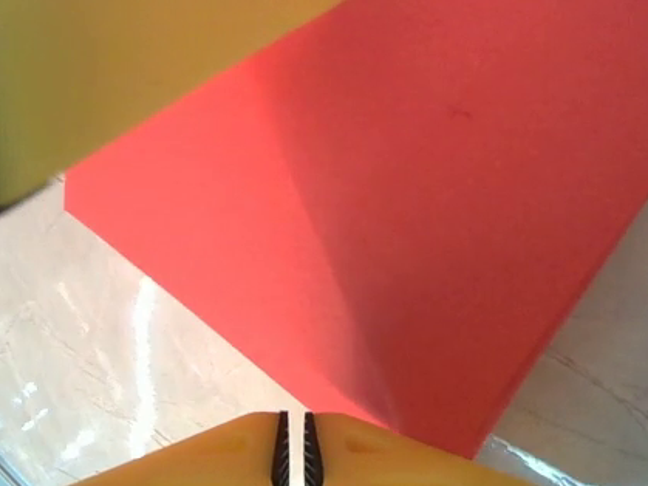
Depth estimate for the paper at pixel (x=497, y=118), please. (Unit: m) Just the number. 0.07
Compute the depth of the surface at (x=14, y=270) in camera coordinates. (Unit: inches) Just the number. 6
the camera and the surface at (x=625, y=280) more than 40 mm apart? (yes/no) yes
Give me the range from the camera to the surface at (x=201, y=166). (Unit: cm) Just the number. 10
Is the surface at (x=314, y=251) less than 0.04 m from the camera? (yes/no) no
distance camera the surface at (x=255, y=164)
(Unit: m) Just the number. 0.09
